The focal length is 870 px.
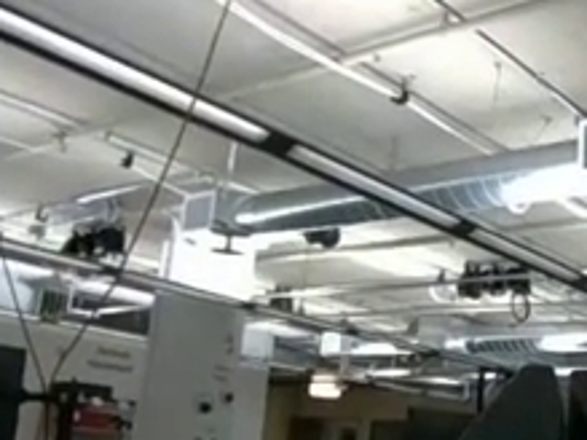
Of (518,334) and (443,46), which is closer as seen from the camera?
(443,46)

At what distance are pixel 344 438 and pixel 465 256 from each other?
3.963 feet

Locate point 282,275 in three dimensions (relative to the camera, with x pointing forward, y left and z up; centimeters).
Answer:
(476.8, 3.7, -29.6)

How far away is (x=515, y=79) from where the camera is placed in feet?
11.125

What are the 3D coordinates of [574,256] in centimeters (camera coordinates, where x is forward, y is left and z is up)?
(465.2, -156.2, -19.9)

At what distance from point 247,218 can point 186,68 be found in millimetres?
1058

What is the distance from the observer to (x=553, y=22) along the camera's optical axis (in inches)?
119.42

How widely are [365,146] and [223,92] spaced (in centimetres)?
69.9

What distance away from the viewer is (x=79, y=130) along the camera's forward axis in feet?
14.293

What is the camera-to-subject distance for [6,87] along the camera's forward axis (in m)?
4.117

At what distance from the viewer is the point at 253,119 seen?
3575 millimetres

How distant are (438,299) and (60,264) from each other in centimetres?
203.1

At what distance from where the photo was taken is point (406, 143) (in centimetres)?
403.5

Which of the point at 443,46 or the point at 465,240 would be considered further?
the point at 465,240

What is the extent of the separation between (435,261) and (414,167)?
28.31 inches

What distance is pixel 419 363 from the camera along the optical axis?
4.460 m

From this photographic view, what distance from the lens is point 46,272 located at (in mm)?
5060

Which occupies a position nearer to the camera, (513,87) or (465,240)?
(513,87)

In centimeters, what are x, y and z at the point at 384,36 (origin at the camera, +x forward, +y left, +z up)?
(328.4, -34.9, 68.7)

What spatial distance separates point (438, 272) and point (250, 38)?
1.846 metres

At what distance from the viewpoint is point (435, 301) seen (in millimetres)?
4652
